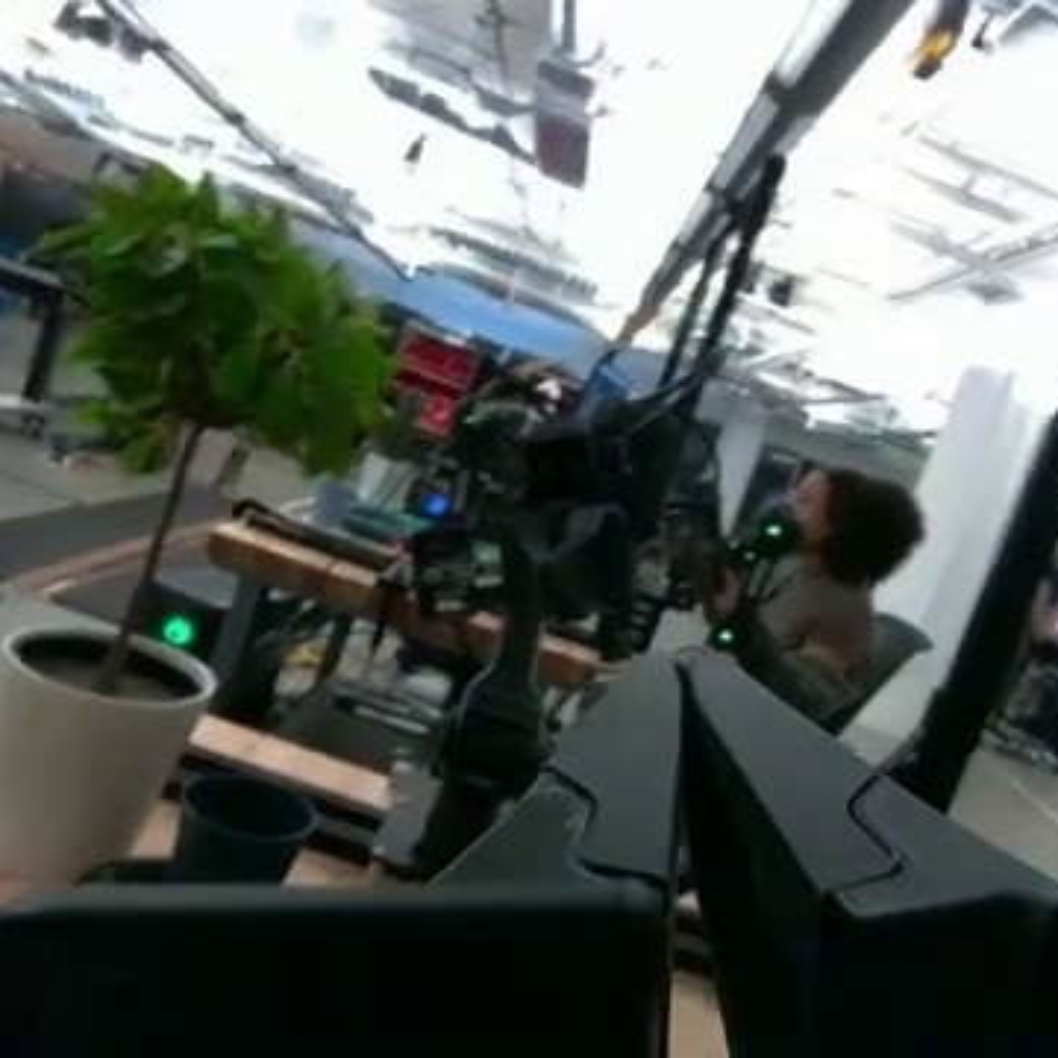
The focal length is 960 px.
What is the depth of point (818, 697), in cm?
223.4
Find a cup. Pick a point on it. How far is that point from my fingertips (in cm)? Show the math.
Where the fingertips would meet: pixel (703, 703), depth ≈ 11.0 cm
Cup: pixel (245, 821), depth ≈ 59.9 cm
Forward = object depth - fingertip depth = 59.9 - 11.0 = 48.9 cm
Right of the fingertips ≈ -24.4 cm
Down from the fingertips ≈ 16.1 cm
Straight-line distance = √(forward² + right² + down²) = √(48.9² + (-24.4)² + 16.1²) = 57.0 cm
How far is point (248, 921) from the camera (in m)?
0.035
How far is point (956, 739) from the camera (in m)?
0.776
